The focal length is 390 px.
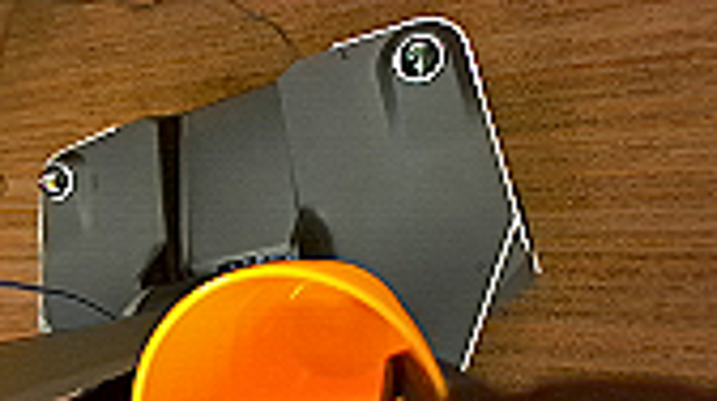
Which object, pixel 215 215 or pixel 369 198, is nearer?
pixel 369 198

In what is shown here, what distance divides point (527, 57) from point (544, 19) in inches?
2.55

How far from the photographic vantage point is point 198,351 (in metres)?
0.123

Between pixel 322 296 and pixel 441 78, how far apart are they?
33.4cm

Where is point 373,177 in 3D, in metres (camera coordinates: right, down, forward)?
(0.018, -0.026, 0.432)

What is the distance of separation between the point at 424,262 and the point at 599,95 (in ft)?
1.242

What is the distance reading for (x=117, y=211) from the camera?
53.4 cm

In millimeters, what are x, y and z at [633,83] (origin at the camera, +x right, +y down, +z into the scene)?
(389, -166, 542)

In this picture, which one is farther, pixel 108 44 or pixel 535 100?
pixel 108 44

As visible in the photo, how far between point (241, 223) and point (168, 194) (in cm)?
11.4

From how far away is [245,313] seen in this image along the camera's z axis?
139 mm

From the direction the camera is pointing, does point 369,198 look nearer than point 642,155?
Yes

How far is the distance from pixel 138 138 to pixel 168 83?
0.286 metres

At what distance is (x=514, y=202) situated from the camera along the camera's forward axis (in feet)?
1.266

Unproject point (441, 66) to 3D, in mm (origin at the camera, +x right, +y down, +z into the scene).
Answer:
(91, -147, 419)

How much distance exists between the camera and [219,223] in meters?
0.518

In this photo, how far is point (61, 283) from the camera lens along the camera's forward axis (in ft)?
1.798

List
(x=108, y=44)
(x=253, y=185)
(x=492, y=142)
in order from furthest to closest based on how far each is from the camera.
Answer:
(x=108, y=44) > (x=253, y=185) > (x=492, y=142)

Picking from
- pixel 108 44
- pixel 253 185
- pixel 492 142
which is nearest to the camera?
pixel 492 142

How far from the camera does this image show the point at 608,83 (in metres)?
0.548

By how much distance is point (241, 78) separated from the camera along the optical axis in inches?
27.59

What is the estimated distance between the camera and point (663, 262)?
1.718 ft

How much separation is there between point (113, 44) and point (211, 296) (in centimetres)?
92.0
